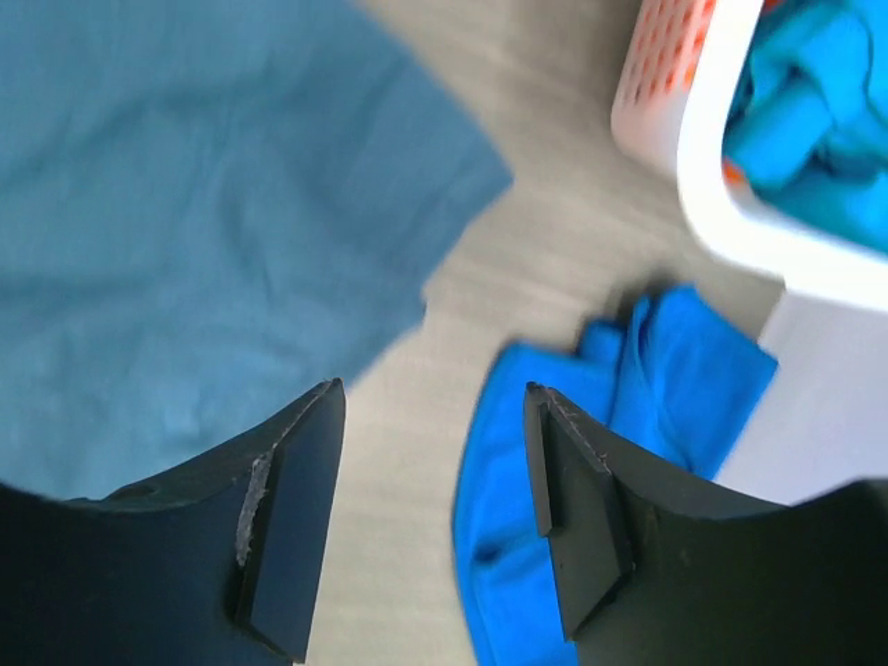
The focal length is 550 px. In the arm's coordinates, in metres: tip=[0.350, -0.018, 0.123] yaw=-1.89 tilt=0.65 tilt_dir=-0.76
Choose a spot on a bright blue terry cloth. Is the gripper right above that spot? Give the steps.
Bright blue terry cloth: at (676, 380)
Spot straight below the gripper: (367, 304)
Error right in the image ≈ 0.167 m
Error up in the image ≈ -0.051 m
Image right, in the arm's axes = (cos(yaw), sin(yaw)) = (cos(-1.89), sin(-1.89)) = (-0.314, -0.949)
Image up, in the arm's axes = (-sin(yaw), cos(yaw)) = (0.949, -0.314)
Move = error right · image right + error up · image up = 0.167 · (-0.314, -0.949) + (-0.051) · (0.949, -0.314) = (-0.101, -0.142) m
New position = tip + move = (0.350, -0.018) + (-0.101, -0.142) = (0.249, -0.160) m
Length of the move = √((-0.101)² + (-0.142)²) = 0.174 m
Lined up (within 0.02 m)? 0.174 ≥ 0.02, so no
